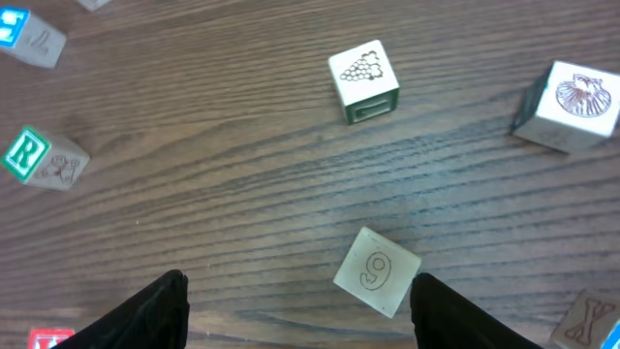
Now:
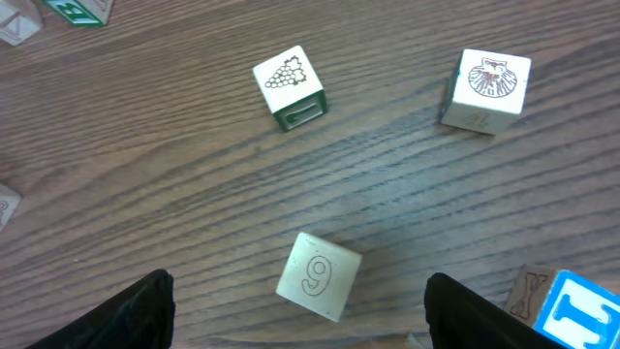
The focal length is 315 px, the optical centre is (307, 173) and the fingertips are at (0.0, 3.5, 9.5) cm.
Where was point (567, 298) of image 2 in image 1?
out of view
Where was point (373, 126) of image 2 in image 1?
[440, 129]
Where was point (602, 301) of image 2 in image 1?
out of view
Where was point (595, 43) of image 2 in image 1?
out of view
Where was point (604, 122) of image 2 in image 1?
out of view
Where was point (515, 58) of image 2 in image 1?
[612, 77]
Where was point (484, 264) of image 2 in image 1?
[541, 282]
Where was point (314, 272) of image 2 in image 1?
[373, 268]
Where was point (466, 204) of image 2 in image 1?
[529, 220]
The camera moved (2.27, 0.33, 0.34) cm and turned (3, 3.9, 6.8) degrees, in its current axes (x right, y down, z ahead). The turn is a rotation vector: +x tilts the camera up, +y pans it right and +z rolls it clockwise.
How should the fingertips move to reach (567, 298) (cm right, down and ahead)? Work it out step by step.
In image 1: out of view, so can't triangulate
Estimated depth ~ 12.0 cm
Right of the camera = (x - centre x) * depth / focal length = (567 - 307) * 12.0 / 315 = 9.9 cm
Down from the camera = (y - centre y) * depth / focal length = (298 - 173) * 12.0 / 315 = 4.8 cm
Offset = (right, down, depth) - fingertips = (9.9, 4.8, 12.0) - (0.0, 3.5, 9.5) = (9.9, 1.3, 2.5) cm
Would closing now pinch that exact spot? no
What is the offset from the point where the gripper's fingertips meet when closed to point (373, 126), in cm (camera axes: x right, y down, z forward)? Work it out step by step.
In image 1: (440, 129)
Lens distortion: small
With the camera's turn undone = (440, 129) rotated by (-3, -3.9, -6.8) degrees = (410, 133)
Shift in x = 410 - 373 = 37 px
Pixels from centre = 410 - 307 = 103 px
Depth = (focal length * move right - pixels from centre * move ahead) / shift = (315 * 2.27 - 103 * 0.34) / 37 = (715.05 - 35.02) / 37 = 680.03 / 37 = 18.4 cm
Right of the camera = (x - centre x) * depth / focal length = (373 - 307) * 18.4 / 315 = 3.9 cm
Down from the camera = (y - centre y) * depth / focal length = (126 - 173) * 18.4 / 315 = -2.7 cm
Offset = (right, down, depth) - fingertips = (3.9, -2.7, 18.4) - (0.0, 3.5, 9.5) = (3.9, -6.2, 8.9) cm
Would closing now pinch that exact spot? no
